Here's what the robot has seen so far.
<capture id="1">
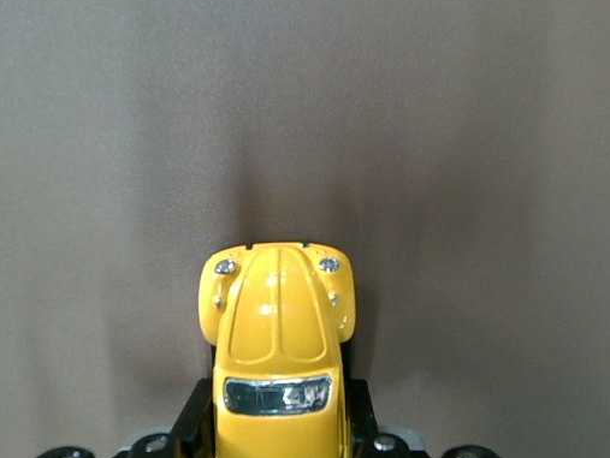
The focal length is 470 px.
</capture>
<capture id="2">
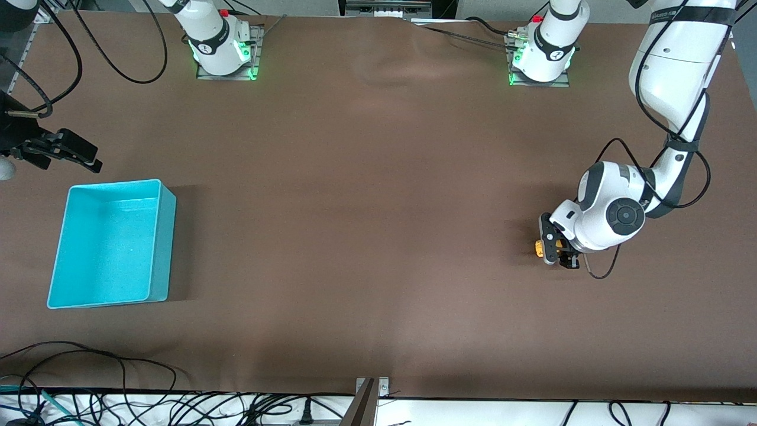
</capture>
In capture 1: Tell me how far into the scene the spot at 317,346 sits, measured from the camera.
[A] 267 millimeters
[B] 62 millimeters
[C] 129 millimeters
C
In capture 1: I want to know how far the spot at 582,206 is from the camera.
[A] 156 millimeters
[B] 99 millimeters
A
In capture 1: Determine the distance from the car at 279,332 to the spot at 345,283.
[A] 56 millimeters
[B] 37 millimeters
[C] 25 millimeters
C
